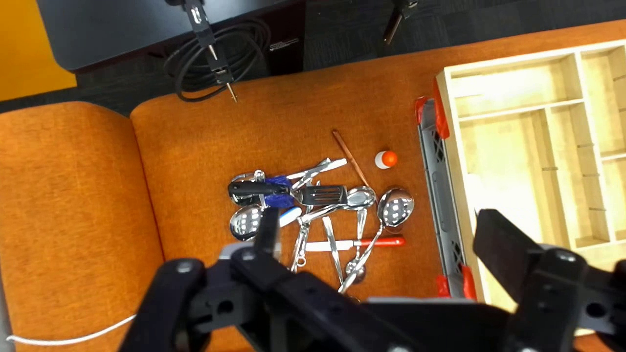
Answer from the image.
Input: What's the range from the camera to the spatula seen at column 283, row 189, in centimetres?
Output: approx. 66.7 cm
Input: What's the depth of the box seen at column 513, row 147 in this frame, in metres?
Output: approx. 0.594 m
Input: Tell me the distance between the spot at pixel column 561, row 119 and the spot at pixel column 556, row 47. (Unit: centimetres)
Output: approx. 24.1 cm
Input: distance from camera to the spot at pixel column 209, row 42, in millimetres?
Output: approx. 394 mm
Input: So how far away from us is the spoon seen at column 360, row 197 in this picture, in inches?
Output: approx. 27.0 in
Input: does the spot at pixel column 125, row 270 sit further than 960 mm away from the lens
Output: no
